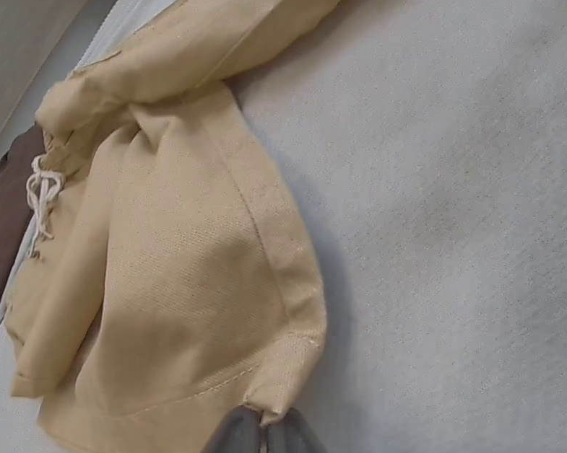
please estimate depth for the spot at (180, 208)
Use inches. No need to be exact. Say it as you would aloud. Five inches.
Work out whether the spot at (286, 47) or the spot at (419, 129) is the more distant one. The spot at (286, 47).
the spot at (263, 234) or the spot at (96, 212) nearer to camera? The spot at (263, 234).
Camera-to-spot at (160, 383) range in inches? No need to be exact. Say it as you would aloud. Four inches.
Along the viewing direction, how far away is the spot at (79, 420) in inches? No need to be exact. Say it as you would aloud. Six inches.
